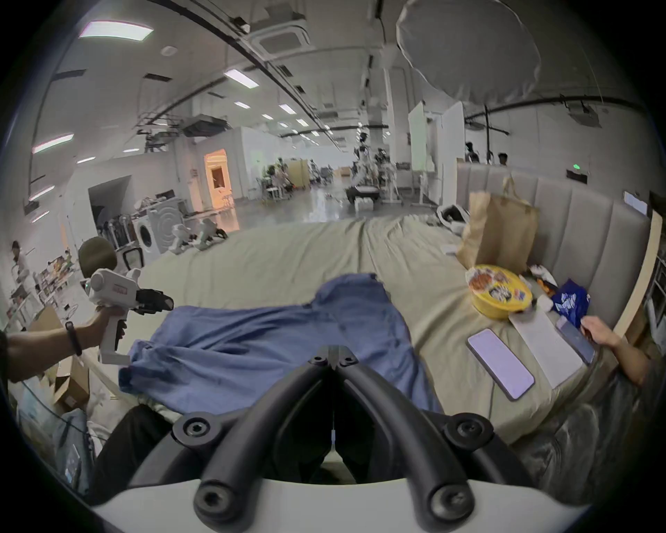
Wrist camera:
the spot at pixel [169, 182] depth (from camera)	5.106 m
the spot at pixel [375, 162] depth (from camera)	3.736 m
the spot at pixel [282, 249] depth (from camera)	0.817 m
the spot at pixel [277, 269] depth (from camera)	0.653 m
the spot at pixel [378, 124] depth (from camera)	5.690 m
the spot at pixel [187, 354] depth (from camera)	0.324 m
